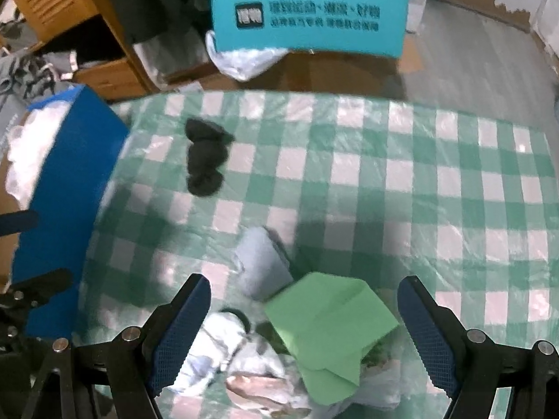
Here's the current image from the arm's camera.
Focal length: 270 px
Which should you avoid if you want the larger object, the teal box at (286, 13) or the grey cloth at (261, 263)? the grey cloth
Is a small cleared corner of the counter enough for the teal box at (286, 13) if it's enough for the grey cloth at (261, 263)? no
